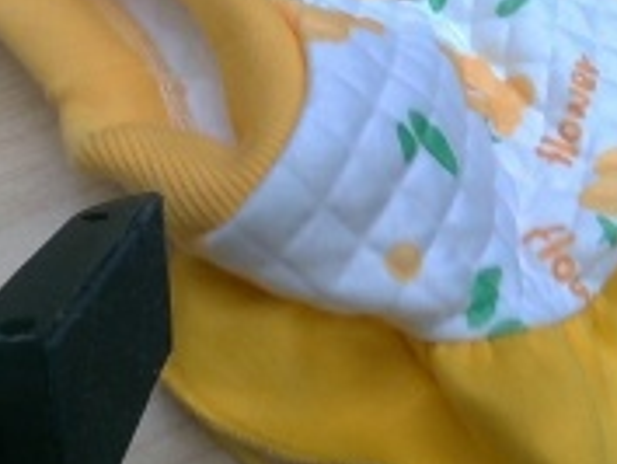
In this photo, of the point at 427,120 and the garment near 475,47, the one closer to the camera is the point at 427,120.
